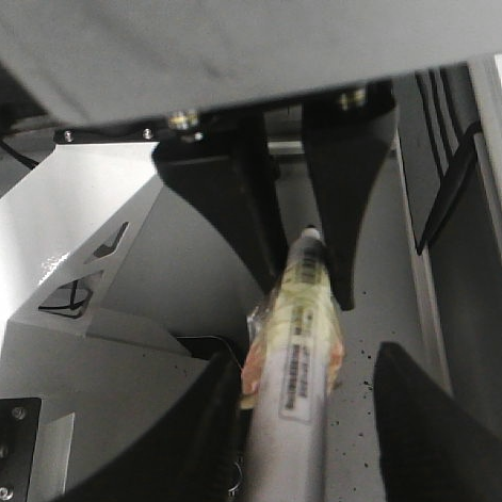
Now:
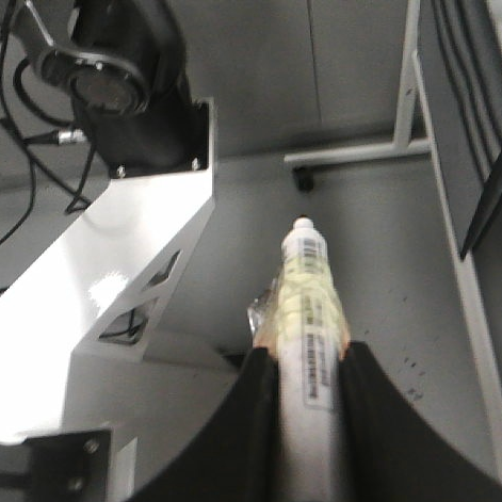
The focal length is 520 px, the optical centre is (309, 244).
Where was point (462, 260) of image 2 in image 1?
[418, 253]
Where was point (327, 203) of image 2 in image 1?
[293, 193]
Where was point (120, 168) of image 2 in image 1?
[68, 133]
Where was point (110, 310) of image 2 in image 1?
[51, 280]
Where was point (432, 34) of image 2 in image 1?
hidden
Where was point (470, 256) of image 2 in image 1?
[427, 250]
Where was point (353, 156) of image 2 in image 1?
hidden
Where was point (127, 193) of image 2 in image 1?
[74, 158]
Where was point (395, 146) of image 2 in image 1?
hidden
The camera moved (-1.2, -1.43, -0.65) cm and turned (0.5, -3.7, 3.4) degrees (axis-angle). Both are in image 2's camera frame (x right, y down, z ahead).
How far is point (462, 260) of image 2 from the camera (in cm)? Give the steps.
Same point in image 1: (418, 253)
Lens distortion: small
Without the rotation = (418, 253) rotated by (-0.5, 3.7, -3.4) degrees = (454, 250)
Shift in y = 250 - 260 = -10 px
Pixels from centre = 250 - 244 = 6 px
Depth = (focal length * move down - pixels from centre * move ahead) / shift = (520 * (-1.43) - 6 * (-0.65)) / (-10) = (-743.6 - (-3.9)) / (-10) = -739.7 / (-10) = 74.0 cm
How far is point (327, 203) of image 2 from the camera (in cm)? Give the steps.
Same point in image 1: (293, 193)
Lens distortion: small
Without the rotation = (293, 193) rotated by (-0.5, 3.7, -3.4) degrees = (324, 198)
Shift in y = 198 - 203 = -5 px, too small to triangulate
Depth ~ 130.2 cm
